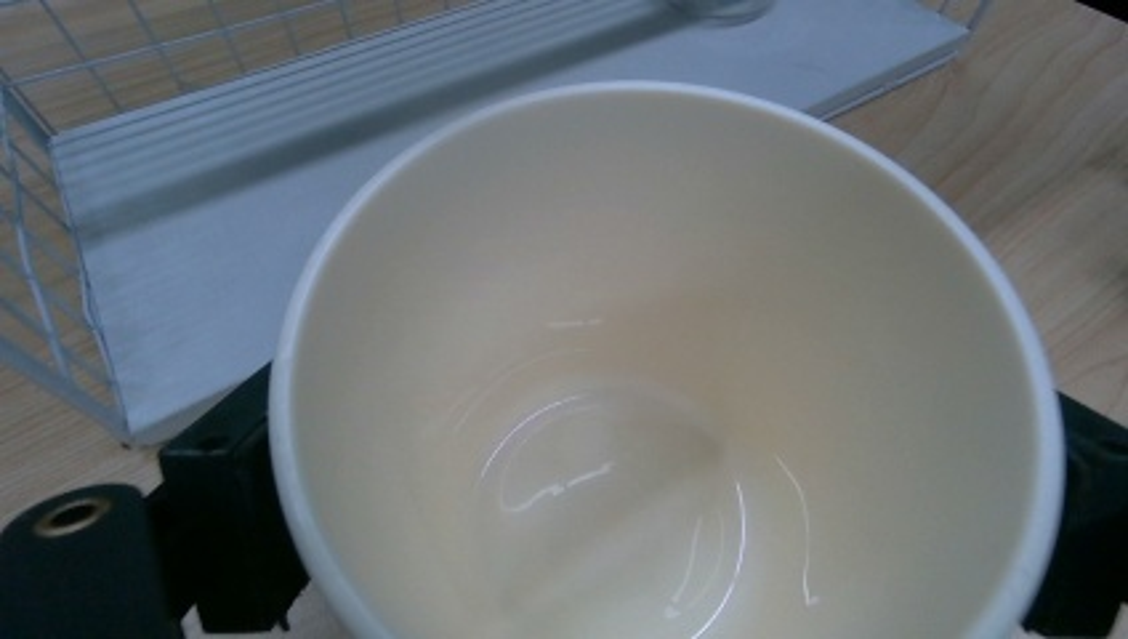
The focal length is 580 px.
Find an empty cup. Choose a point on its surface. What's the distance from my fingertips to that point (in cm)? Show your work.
Where the fingertips would meet: pixel (613, 358), depth ≈ 11.4 cm
Empty cup: pixel (639, 400), depth ≈ 13.2 cm
Ahead = object depth - fingertip depth = 13.2 - 11.4 = 1.8 cm
Right of the fingertips ≈ 0.8 cm
Down from the fingertips ≈ 1.1 cm
Straight-line distance = sqrt(ahead^2 + right^2 + down^2) = sqrt(1.8^2 + 0.8^2 + 1.1^2) = 2.3 cm
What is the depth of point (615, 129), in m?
0.091
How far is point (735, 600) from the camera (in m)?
0.103
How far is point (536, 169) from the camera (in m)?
0.093
